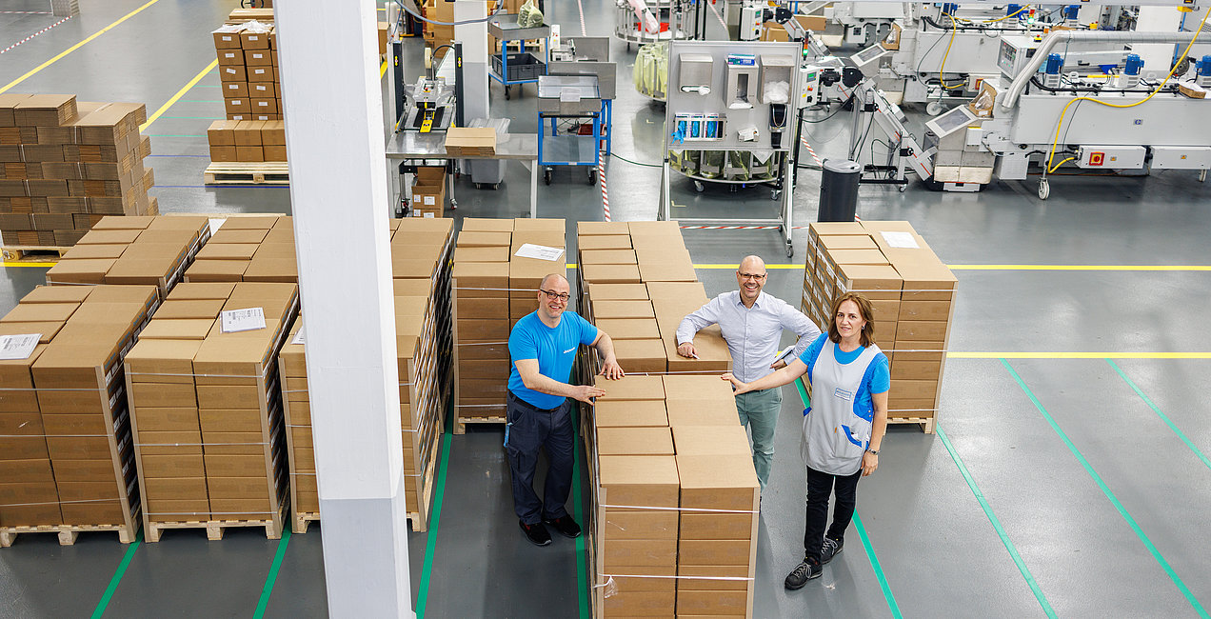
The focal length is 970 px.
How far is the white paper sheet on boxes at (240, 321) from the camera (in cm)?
645.7
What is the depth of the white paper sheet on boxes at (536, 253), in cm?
775.4
